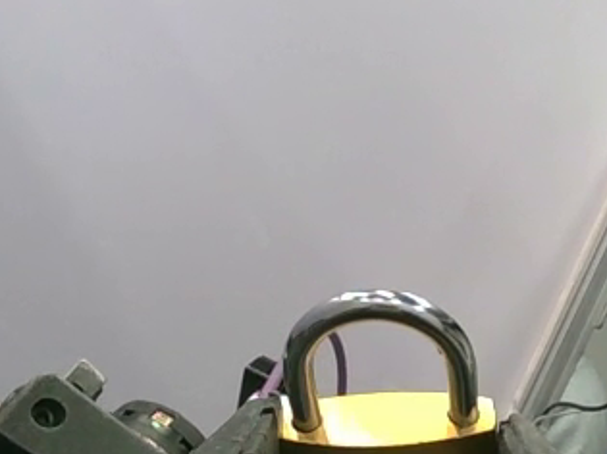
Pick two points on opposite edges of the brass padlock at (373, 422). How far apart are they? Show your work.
Physical size: about 3.5 cm
Edges: (282, 422), (496, 422)
Size in the image = 496 - 282 = 214 px
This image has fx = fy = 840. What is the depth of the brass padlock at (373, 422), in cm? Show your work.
Depth = focal length * physical size / size in the image = 840 * 3.5 / 214 = 13.7 cm
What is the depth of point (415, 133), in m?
0.827
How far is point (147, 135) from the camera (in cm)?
75.6
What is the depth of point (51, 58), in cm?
72.2
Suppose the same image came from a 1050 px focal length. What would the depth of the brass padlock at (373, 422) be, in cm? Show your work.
Depth = focal length * physical size / size in the image = 1050 * 3.5 / 214 = 17.2 cm
